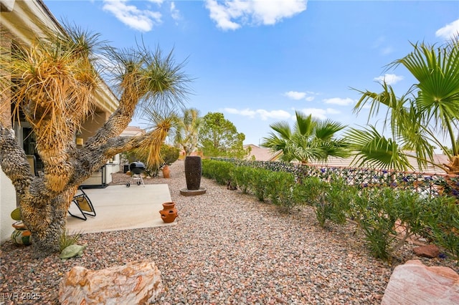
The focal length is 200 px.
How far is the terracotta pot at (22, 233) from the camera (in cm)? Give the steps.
Endpoints: (20, 221), (20, 245)
Physical span: about 33.3 cm
Apparent span = 245 - 221 = 24 px
Distance from the camera = focal length * physical span / apparent span = 200 * 33.3 / 24 = 277.5 cm
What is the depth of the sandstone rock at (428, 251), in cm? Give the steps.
Endpoints: (413, 251), (439, 251)
Physical span: about 35.8 cm
Apparent span = 439 - 413 = 26 px
Distance from the camera = focal length * physical span / apparent span = 200 * 35.8 / 26 = 275.4 cm
